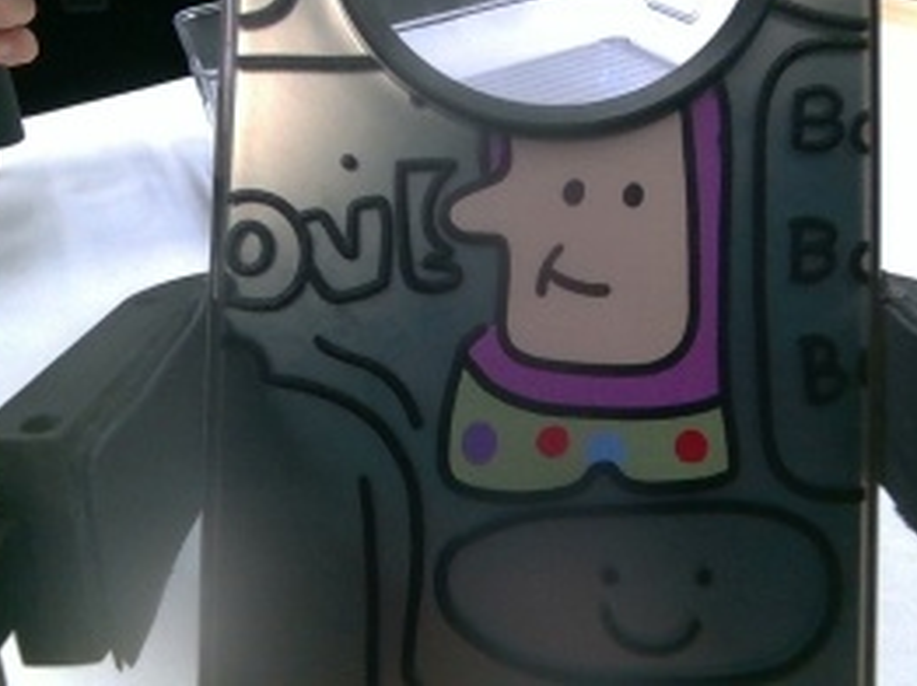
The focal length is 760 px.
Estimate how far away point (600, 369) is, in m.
0.074
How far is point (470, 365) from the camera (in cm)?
7.5
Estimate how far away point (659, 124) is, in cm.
7.4
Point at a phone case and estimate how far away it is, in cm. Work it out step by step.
Pixel: (544, 222)
Edge pixels: (215, 265), (873, 265)
Span in pixels = 873 - 215 = 658 px
Actual span ~ 6.6 cm
Depth = focal length * actual span / span in pixels = 760 * 6.6 / 658 = 7.6 cm
